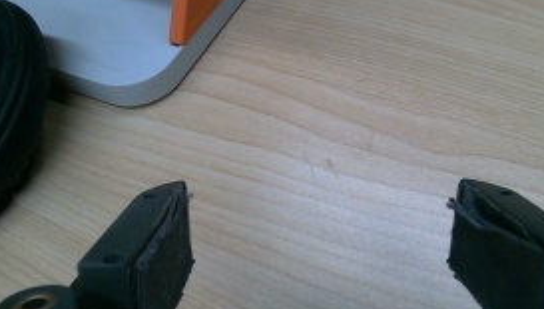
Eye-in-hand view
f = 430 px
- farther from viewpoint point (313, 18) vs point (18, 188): point (313, 18)
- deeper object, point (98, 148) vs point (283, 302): point (98, 148)
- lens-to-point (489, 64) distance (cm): 19.0
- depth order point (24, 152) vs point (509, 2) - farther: point (509, 2)
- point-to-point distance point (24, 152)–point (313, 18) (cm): 14.1
